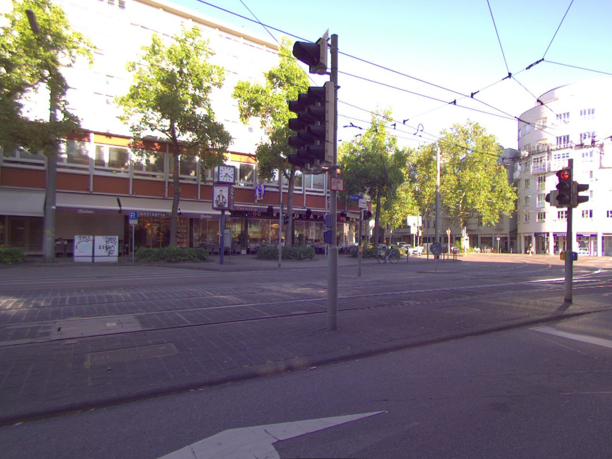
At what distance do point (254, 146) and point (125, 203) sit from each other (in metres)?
8.76

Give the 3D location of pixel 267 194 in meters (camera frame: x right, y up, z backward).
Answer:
(-3.15, 2.76, -31.15)

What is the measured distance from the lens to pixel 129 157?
2606cm

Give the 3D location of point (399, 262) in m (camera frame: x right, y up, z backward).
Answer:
(5.89, -1.96, -23.39)

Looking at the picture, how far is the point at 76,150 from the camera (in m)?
29.5

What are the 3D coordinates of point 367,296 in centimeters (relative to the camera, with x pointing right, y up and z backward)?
(143, -148, -856)

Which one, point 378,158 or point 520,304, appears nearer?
point 520,304

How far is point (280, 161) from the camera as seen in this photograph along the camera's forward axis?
26276mm

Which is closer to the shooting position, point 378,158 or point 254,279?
point 254,279

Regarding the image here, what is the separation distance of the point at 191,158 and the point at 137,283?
19302 mm

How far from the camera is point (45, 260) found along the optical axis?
19094mm

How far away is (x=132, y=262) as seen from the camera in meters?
20.3

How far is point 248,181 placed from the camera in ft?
103

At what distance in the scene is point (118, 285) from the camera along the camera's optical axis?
1019 centimetres

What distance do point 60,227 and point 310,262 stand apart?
55.3ft

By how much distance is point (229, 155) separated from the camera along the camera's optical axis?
96.5 feet

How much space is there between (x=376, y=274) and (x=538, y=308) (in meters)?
7.02

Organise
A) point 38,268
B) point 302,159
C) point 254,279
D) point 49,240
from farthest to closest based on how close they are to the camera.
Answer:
1. point 49,240
2. point 38,268
3. point 254,279
4. point 302,159

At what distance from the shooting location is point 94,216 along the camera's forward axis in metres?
26.7

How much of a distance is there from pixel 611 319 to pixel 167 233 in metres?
26.7

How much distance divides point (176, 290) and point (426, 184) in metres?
61.1

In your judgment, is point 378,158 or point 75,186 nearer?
point 75,186

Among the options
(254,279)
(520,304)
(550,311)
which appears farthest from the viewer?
(254,279)
